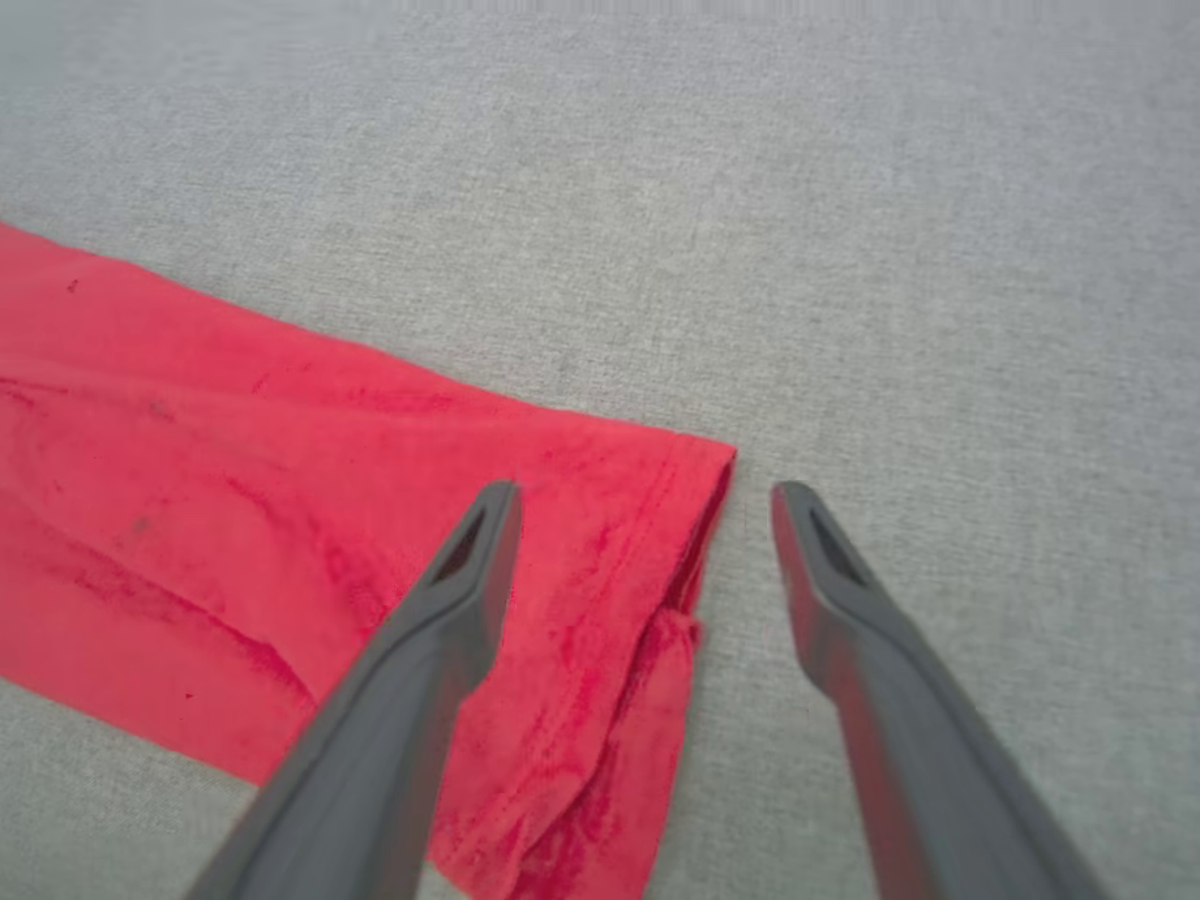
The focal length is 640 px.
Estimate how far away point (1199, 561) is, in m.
0.17
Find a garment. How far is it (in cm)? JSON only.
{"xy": [146, 484], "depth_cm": 19.8}
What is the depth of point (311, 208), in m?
0.25
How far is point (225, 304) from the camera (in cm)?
22.2
